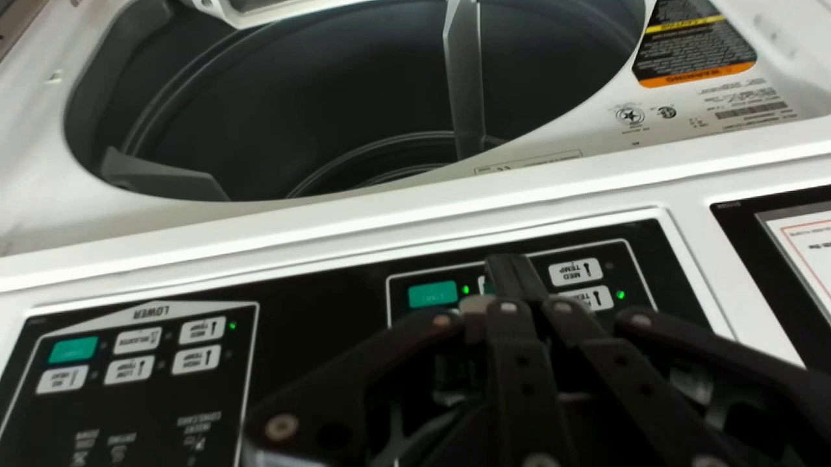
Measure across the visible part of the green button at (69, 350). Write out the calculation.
True size ≈ 2.4 cm
Edge pixels: (51, 353), (96, 347)
Size in the image = √((96 - 51)² + (353 - 347)²) = 45 px
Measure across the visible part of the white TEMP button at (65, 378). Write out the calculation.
True size ≈ 2.4 cm
Edge pixels: (39, 382), (85, 376)
Size in the image = √((85 - 39)² + (382 - 376)²) = 46 px
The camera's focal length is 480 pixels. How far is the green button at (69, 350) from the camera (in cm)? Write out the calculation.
Depth = focal length · true size / size in the image = 480 · 2.4 / 45 = 25.6 cm
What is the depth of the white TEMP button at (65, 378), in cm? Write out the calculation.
Depth = focal length · true size / size in the image = 480 · 2.4 / 46 = 25.0 cm
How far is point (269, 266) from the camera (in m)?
0.257
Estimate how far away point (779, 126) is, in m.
0.262
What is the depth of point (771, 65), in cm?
31.7
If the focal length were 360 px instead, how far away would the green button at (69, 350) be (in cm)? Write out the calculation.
Depth = focal length · true size / size in the image = 360 · 2.4 / 45 = 19.2 cm
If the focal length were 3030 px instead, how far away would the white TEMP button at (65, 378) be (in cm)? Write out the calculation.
Depth = focal length · true size / size in the image = 3030 · 2.4 / 46 = 158.1 cm
